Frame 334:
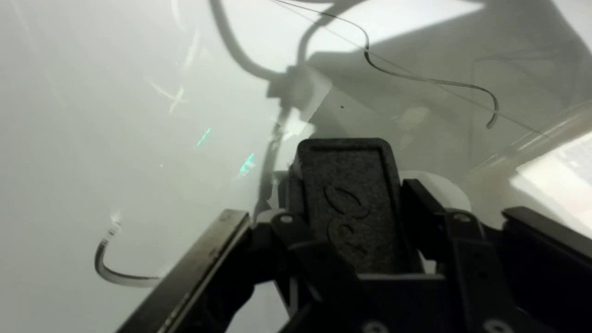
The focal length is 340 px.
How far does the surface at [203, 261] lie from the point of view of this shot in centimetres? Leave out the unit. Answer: 10
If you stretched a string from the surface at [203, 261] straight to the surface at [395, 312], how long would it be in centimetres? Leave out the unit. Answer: 5
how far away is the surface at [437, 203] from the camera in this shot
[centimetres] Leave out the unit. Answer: 14
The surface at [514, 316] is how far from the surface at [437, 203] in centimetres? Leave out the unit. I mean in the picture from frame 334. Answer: 7
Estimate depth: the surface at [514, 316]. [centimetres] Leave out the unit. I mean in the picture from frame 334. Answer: 7
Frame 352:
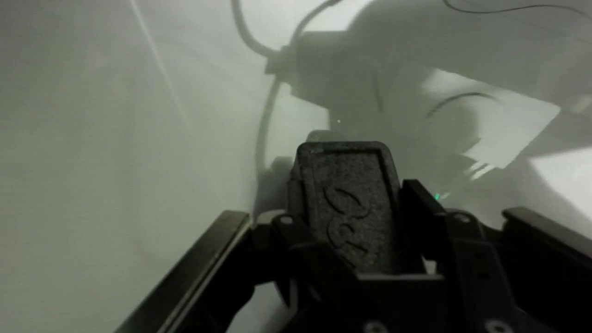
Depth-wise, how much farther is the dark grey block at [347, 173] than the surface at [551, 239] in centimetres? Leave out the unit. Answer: 5
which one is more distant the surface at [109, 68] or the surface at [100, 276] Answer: surface at [109, 68]
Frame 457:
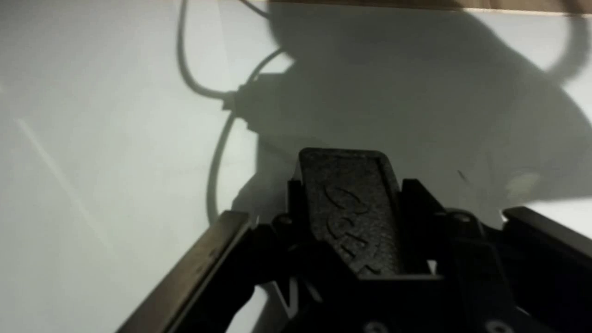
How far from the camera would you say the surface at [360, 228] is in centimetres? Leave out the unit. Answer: 14
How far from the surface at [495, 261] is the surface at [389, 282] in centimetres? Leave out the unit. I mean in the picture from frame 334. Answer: 3
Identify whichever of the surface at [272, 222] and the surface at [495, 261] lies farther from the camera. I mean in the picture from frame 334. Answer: surface at [272, 222]
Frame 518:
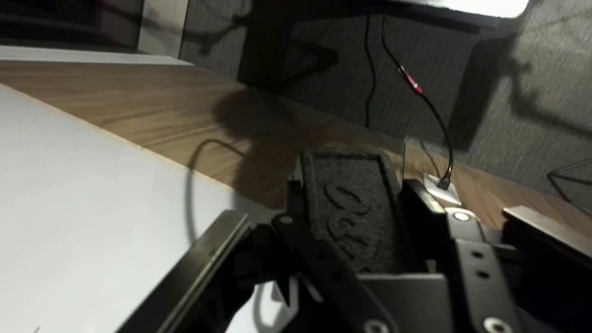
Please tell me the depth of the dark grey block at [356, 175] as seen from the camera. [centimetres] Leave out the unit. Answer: 16
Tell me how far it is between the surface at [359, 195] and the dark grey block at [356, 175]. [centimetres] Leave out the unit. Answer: 1
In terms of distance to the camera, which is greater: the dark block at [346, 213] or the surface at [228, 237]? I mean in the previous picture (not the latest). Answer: dark block at [346, 213]
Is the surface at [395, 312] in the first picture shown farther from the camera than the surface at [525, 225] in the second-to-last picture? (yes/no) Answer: No
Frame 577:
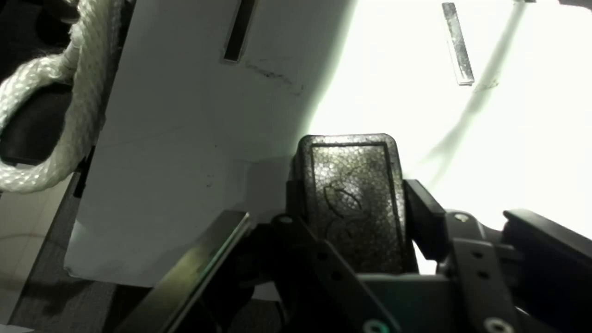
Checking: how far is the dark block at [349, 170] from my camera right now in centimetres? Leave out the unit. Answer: 16
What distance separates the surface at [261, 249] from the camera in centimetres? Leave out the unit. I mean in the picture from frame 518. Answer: 11
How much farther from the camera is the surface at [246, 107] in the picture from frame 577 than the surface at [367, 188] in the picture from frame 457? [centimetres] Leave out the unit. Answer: 5
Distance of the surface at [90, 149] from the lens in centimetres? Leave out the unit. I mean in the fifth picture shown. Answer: 23
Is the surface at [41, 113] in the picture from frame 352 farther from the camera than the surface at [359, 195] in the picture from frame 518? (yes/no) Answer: Yes
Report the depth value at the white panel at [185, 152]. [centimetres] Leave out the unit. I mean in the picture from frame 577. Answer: 19
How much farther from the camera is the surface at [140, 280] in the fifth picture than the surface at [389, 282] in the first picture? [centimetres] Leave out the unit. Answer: 8
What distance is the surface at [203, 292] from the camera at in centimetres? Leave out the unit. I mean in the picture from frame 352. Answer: 9
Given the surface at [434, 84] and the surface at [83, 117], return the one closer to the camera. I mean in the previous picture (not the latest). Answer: surface at [83, 117]
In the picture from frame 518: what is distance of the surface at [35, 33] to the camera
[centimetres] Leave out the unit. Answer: 126
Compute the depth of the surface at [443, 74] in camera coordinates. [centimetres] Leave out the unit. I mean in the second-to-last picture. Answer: 116
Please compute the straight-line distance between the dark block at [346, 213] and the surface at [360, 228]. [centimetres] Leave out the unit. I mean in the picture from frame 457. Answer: 1
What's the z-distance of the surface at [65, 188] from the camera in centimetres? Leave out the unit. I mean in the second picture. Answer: 25
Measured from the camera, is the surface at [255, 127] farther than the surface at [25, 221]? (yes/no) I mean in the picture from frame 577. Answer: No
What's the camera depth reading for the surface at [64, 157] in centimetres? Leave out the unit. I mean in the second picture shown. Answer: 26
